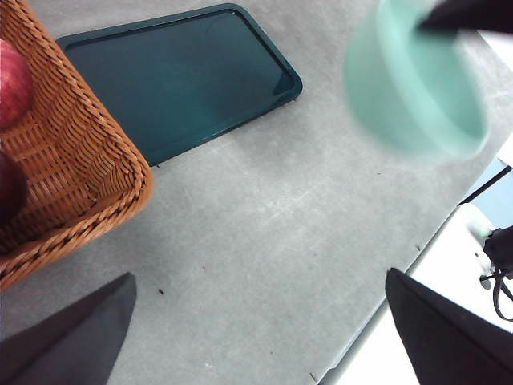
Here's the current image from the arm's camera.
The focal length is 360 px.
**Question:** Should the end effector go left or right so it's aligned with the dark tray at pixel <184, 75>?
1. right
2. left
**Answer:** 2

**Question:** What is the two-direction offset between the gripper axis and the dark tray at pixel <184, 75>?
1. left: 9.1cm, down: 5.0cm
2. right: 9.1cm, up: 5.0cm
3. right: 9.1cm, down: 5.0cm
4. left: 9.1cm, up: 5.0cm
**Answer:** 4

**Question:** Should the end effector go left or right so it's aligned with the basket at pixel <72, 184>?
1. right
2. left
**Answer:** 2

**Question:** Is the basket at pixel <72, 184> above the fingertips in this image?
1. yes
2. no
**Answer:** 1

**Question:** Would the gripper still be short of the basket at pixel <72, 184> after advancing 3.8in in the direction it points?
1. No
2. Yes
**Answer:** 2

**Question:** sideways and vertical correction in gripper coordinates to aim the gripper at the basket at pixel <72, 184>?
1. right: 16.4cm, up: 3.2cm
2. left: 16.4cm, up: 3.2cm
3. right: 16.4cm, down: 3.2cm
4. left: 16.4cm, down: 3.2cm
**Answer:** 4

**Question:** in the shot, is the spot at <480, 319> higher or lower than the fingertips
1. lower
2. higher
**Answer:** 1

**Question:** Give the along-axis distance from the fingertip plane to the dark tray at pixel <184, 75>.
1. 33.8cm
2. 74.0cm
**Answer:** 1

